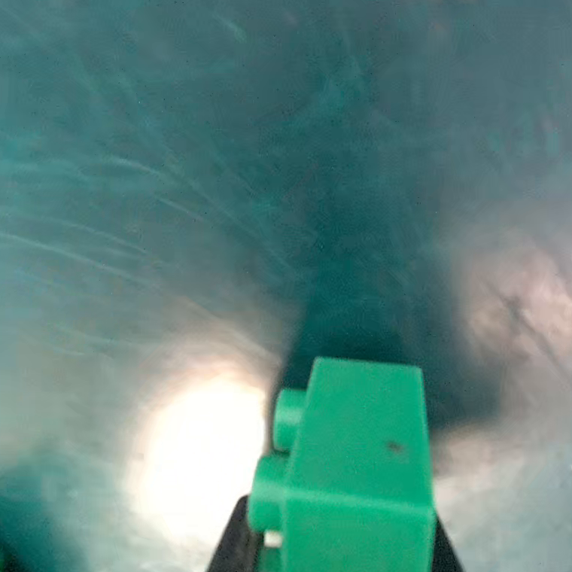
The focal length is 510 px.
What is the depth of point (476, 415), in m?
0.101
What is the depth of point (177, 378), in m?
0.104
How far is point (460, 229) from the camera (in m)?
0.092
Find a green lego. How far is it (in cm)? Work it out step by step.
Location: (343, 489)
Opposite edges: (280, 537), (434, 537)
Size in pixels = 434 − 280 = 154 px
Physical size ≈ 2.1 cm
Distance = focal length × physical size ÷ size in pixels = 510 × 2.1 ÷ 154 = 7.0 cm
